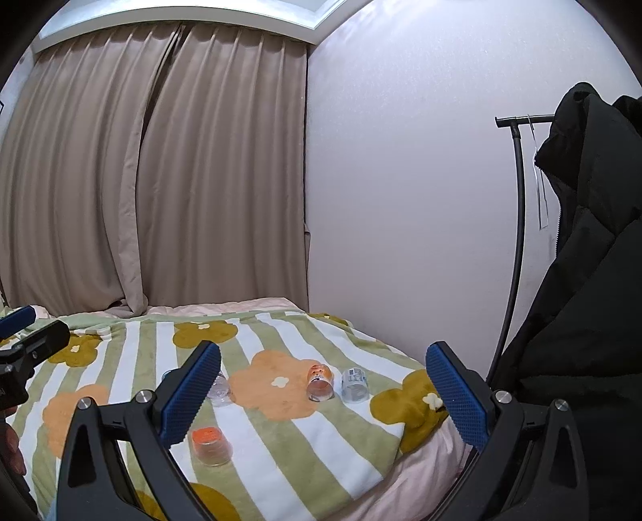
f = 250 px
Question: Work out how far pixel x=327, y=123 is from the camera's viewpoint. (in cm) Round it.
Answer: The camera is 107cm from pixel x=327, y=123.

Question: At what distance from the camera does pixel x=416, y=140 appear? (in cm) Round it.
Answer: It's 67cm away.

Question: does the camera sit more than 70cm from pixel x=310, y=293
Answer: Yep

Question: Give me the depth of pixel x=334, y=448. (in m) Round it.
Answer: Roughly 0.35m.

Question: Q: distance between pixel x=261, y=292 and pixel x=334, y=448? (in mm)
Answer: My estimate is 1000mm.

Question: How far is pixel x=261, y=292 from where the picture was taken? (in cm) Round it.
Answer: 127cm from the camera.

